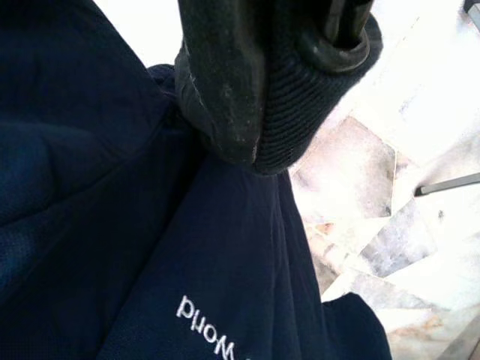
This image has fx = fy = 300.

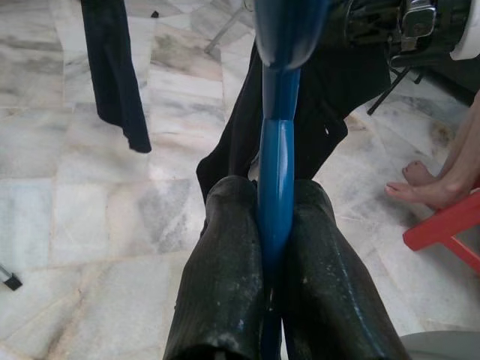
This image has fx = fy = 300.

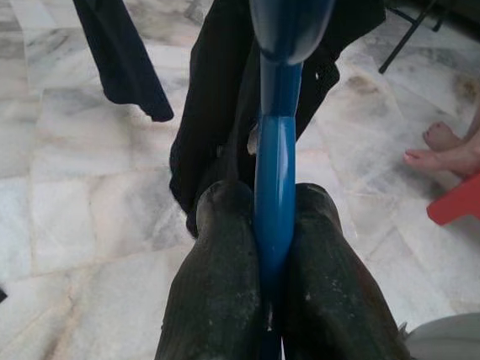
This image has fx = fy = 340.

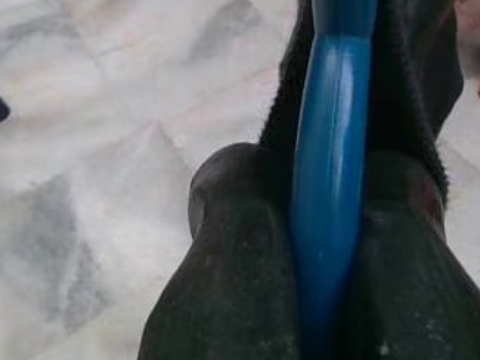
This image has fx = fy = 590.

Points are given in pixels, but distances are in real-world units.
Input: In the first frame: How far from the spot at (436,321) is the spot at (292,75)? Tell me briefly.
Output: Roughly 1.314 metres.
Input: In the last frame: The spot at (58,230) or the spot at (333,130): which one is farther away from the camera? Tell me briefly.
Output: The more distant is the spot at (58,230).
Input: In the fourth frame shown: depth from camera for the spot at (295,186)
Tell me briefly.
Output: The spot at (295,186) sits about 0.074 metres away.
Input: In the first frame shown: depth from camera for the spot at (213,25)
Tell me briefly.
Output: Close to 0.075 metres.
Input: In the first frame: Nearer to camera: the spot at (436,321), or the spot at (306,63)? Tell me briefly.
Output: The spot at (306,63) is closer.
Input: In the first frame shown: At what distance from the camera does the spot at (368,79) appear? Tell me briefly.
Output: Somewhere near 0.695 metres.
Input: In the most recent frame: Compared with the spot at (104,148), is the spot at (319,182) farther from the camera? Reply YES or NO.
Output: NO
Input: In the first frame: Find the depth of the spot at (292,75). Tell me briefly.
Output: Its depth is about 0.079 metres.
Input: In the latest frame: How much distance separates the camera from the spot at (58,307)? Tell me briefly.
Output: Roughly 0.855 metres.
